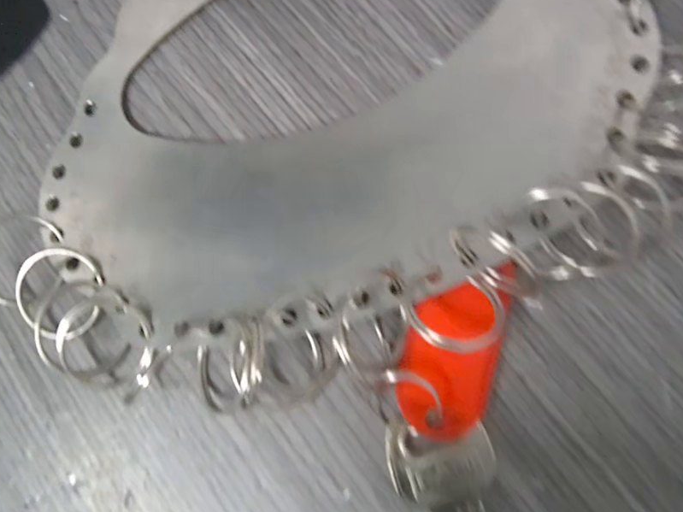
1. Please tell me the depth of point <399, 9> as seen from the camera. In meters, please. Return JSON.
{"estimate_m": 0.160}
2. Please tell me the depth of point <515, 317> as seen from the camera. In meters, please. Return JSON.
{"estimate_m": 0.143}
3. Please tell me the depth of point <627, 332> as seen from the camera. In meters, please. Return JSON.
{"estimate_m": 0.139}
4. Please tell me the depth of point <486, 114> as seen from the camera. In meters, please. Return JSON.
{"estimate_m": 0.151}
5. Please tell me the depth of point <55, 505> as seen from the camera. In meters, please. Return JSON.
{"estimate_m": 0.154}
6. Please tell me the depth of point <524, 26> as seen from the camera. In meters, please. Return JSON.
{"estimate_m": 0.153}
